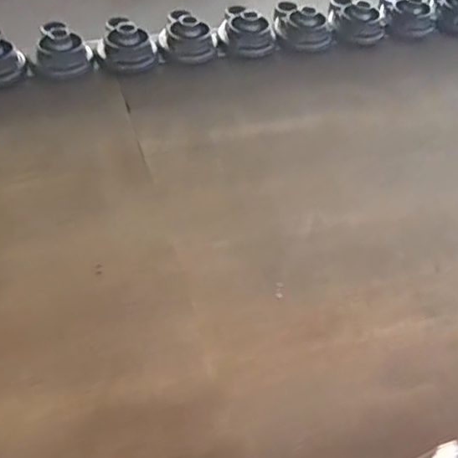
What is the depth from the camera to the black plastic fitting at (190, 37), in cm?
125.8
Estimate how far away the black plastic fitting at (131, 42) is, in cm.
120.8
